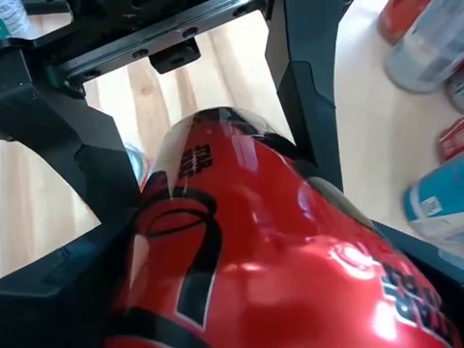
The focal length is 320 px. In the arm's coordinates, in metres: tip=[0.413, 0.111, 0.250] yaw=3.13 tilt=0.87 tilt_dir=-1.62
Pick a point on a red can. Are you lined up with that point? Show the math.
Red can: pixel (394, 19)
Spot straight below the gripper: (245, 224)
Offset right in the picture ≈ 0.175 m
Offset up in the picture ≈ 0.255 m
Picture right, in the arm's axes = (cos(yaw), sin(yaw)) = (cos(3.13), sin(3.13)) = (-1.000, 0.012)
Picture up, in the arm's axes = (-sin(yaw), cos(yaw)) = (-0.012, -1.000)
Move = offset right × picture right + offset up × picture up = 0.175 × (-1.000, 0.012) + 0.255 × (-0.012, -1.000) = (-0.178, -0.253) m
Goal = tip + move = (0.413, 0.111) + (-0.178, -0.253) = (0.235, -0.142) m
Distance to move = √((-0.178)² + (-0.253)²) = 0.309 m
Lined up (within 0.02 m)? 0.309 ≥ 0.02, so no
